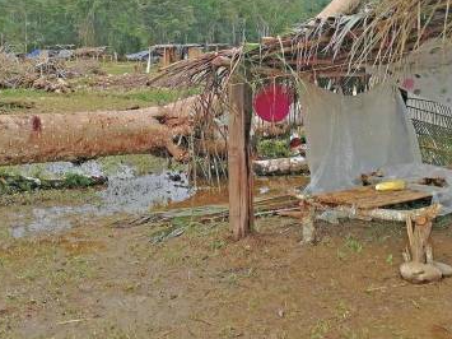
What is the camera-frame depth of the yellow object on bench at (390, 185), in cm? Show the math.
Opposite edges: (374, 186), (406, 184)
Actual span across the view: about 31.4 cm
Span in pixels = sqrt((406 - 374)^2 + (186 - 184)^2) = 32 px
Focal length: about 590 px
Distance from the camera = focal length * actual span / span in pixels = 590 * 31.4 / 32 = 578.9 cm
